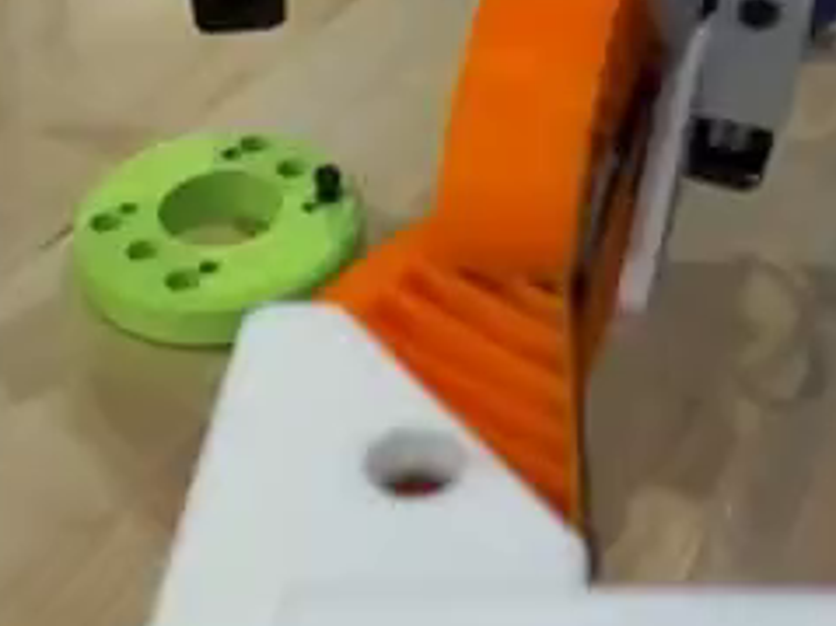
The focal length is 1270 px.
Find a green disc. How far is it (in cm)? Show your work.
Position in the image: (215, 232)
Opposite edges: (97, 305), (324, 160)
Apparent size = √((324 − 97)² + (305 − 160)²) = 269 px
True size ≈ 8.6 cm
Depth = focal length × true size ÷ apparent size = 1270 × 8.6 ÷ 269 = 40.6 cm
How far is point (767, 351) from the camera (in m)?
0.399
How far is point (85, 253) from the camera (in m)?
0.390
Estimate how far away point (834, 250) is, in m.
0.442
